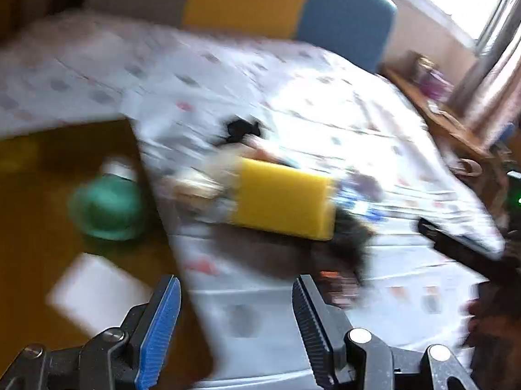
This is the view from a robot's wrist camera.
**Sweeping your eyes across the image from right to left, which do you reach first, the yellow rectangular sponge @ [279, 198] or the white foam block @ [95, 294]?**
The yellow rectangular sponge

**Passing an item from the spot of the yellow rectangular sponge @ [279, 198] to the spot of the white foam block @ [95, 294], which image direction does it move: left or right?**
Left

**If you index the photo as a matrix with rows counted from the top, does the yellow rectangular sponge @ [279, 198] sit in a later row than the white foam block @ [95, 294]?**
No

